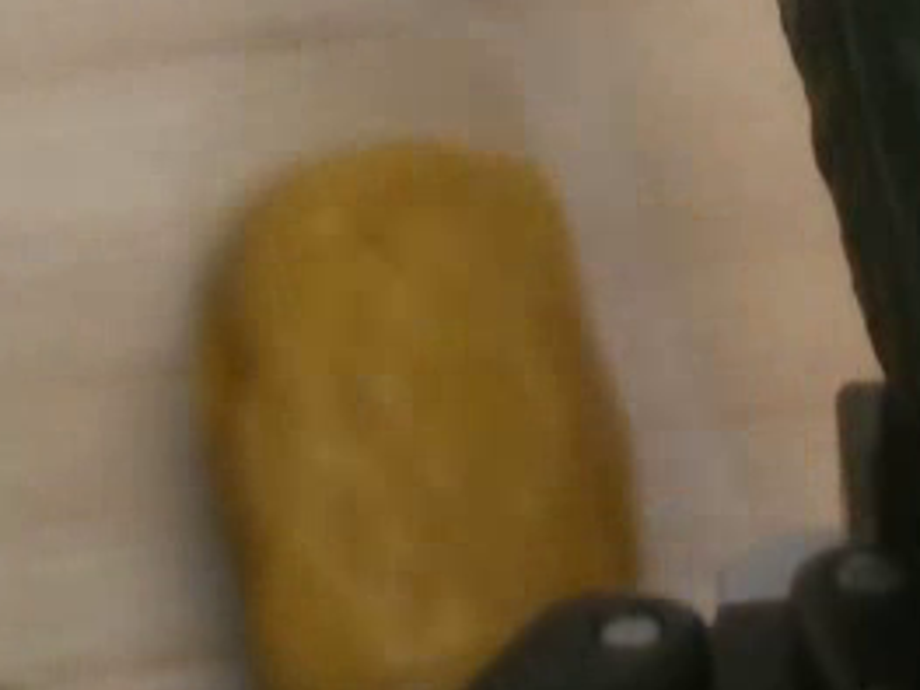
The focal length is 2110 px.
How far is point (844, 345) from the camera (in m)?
0.336
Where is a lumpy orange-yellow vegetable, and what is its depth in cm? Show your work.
Location: (407, 404)
Edge pixels: (218, 494), (612, 413)
Span in the image = sqrt((612 - 218)^2 + (494 - 413)^2) = 402 px
True span ≈ 5.4 cm
Distance from the camera = focal length * true span / span in the image = 2110 * 5.4 / 402 = 28.3 cm
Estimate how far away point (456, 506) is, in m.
0.280
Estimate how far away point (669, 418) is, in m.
0.333
